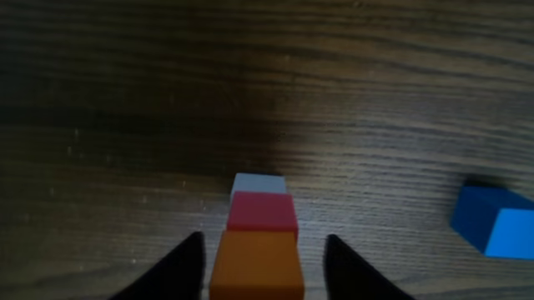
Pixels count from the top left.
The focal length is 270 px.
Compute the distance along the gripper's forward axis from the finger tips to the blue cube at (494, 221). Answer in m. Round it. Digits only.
0.03

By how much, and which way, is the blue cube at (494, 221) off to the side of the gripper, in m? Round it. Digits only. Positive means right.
+0.11

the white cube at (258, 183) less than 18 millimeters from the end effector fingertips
No.

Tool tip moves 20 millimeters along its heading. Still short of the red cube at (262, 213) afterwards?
No.

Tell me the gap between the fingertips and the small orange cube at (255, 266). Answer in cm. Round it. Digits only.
2

